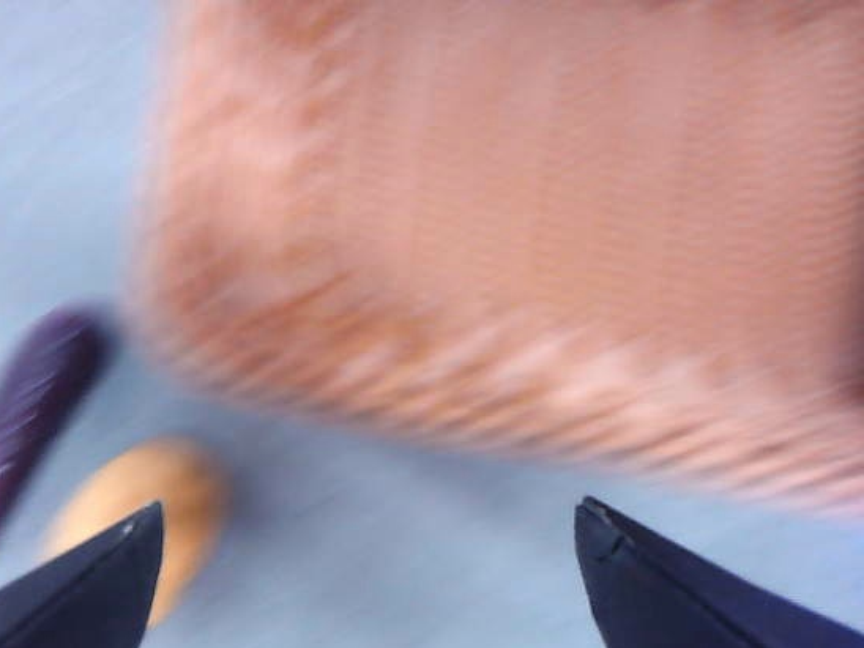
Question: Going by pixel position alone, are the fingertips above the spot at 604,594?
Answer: Yes.

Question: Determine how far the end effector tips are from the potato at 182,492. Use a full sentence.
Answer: The gap between the jaw tips and the potato at 182,492 is about 20.6 centimetres.

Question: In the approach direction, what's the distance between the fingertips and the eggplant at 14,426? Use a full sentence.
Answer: The along-axis distance from the fingertips to the eggplant at 14,426 works out to 21.8 centimetres.

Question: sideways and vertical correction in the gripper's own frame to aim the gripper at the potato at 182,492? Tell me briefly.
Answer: It's 8.4 centimetres to the left and 8.7 centimetres down.

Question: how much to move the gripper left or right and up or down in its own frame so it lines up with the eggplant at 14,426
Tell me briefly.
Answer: You'd move 18.0 centimetres to the left and 7.8 centimetres down.

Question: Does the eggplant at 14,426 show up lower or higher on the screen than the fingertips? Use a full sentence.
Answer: The eggplant at 14,426 is higher in the picture.

